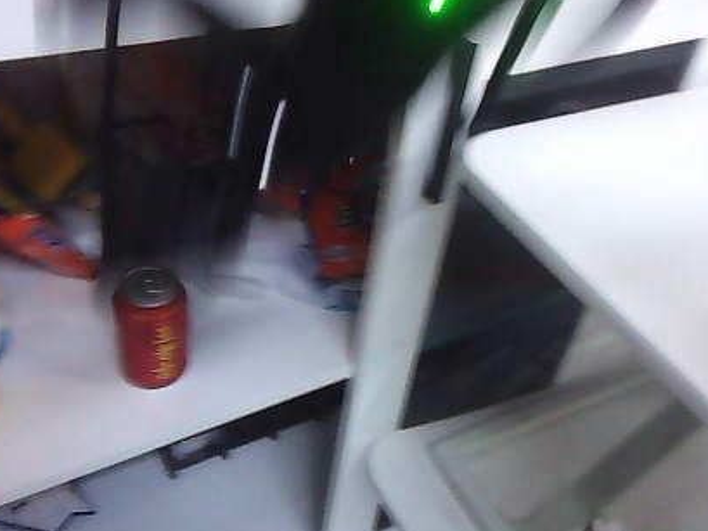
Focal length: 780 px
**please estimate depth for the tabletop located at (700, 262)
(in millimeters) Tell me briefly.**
Approximately 537 mm.

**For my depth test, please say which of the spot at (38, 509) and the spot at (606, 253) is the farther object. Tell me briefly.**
The spot at (38, 509) is the farther one.

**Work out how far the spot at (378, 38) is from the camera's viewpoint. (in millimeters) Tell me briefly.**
Close to 242 mm.

